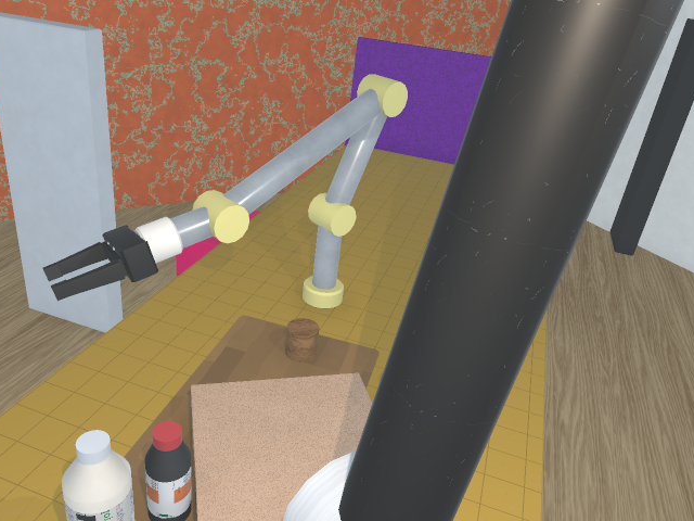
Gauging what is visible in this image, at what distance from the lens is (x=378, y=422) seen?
38.5 centimetres

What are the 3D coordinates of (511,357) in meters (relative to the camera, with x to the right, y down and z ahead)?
(0.097, 0.057, 0.346)

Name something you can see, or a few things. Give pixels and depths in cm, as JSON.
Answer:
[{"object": "cylinder", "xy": [301, 340], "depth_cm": 89.7}, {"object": "bottle", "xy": [98, 482], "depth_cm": 53.0}]

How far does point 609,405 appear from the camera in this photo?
217.8 cm

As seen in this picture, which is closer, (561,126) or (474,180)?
(561,126)

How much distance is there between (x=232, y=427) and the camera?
71.7 centimetres

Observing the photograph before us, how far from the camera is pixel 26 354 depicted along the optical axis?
2.020m

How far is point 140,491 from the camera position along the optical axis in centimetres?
66.7

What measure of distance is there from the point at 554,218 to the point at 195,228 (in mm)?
573

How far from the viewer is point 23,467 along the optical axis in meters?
0.675

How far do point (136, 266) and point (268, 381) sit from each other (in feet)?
0.783

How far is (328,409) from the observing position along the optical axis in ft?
2.516

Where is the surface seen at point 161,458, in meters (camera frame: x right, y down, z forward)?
(-0.192, 0.205, 0.592)

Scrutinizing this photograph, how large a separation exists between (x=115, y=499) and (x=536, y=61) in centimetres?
51.6

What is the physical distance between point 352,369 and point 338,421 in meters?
0.172

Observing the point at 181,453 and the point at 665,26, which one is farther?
the point at 181,453

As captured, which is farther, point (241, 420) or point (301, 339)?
point (301, 339)

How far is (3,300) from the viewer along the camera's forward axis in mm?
2290
